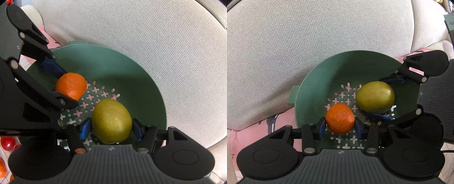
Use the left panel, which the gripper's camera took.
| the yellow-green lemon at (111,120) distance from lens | 115 mm |
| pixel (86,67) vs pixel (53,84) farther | pixel (86,67) |
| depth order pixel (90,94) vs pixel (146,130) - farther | pixel (90,94) |
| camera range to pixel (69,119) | 163 mm |
